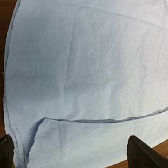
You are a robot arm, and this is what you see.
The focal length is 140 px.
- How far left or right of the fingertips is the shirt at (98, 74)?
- 0.040 m to the right.
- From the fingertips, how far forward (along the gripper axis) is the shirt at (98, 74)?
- 0.113 m.
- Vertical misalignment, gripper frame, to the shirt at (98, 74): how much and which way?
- 0.006 m up.
